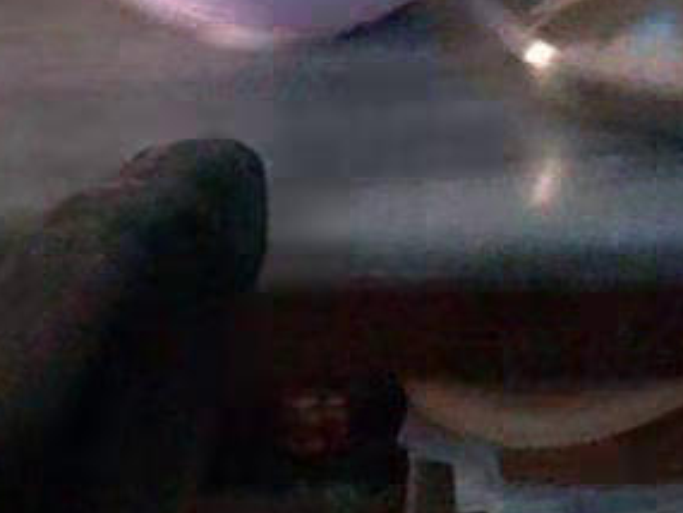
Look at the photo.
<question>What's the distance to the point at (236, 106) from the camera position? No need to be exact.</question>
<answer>29 cm</answer>
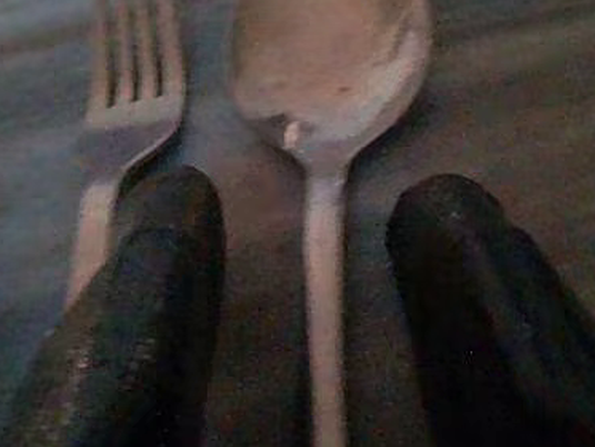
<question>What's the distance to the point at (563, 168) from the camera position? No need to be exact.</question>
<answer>10 cm</answer>
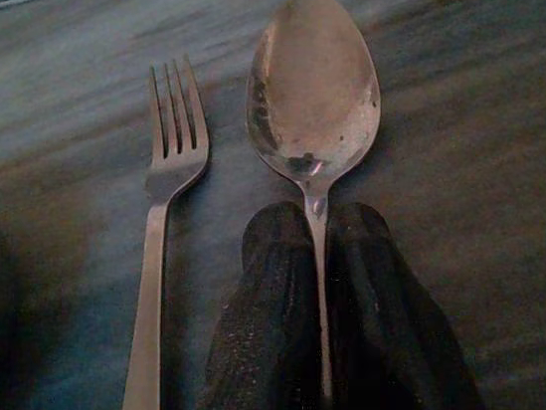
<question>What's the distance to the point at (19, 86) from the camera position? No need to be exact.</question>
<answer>25 cm</answer>
